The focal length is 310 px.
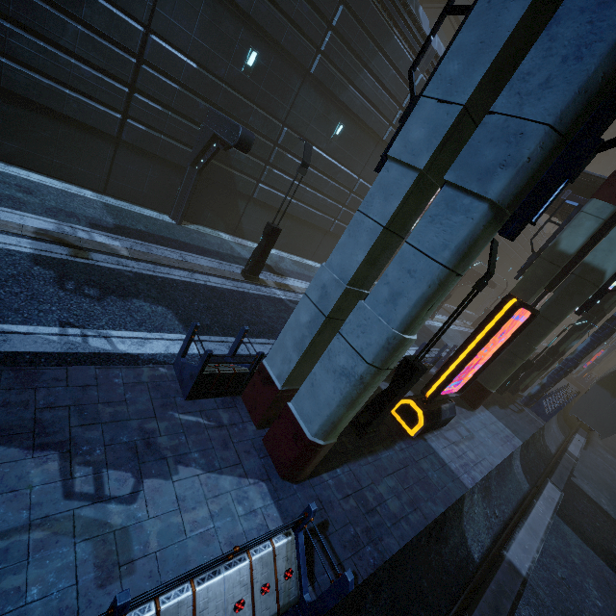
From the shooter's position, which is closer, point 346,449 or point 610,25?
point 610,25

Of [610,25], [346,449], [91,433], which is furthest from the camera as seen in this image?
[346,449]

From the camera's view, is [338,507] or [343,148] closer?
[338,507]

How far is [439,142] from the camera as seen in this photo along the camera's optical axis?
4.28 m

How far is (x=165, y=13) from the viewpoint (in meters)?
10.4

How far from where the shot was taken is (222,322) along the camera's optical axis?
920 centimetres

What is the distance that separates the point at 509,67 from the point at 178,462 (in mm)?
7597

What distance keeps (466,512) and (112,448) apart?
9092 millimetres

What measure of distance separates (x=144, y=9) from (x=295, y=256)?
40.8ft

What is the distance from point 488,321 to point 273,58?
43.4 ft

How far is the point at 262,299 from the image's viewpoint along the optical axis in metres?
11.9

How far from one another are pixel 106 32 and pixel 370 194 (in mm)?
11198

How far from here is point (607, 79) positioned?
10.6 feet

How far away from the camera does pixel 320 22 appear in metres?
12.7

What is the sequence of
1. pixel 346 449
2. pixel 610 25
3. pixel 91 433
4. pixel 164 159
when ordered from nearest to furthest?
pixel 610 25, pixel 91 433, pixel 346 449, pixel 164 159

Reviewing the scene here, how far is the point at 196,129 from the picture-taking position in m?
12.7

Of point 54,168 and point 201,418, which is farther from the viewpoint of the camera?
point 54,168

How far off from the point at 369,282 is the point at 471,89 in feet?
9.88

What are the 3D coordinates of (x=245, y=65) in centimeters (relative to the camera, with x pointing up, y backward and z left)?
(977, -1243, 251)

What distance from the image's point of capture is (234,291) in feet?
37.1

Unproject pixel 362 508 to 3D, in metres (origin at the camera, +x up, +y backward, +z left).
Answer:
(-4.05, -6.21, -1.10)

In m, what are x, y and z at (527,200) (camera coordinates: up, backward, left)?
(1.30, -3.72, -2.65)

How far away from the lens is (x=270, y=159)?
15.1 meters
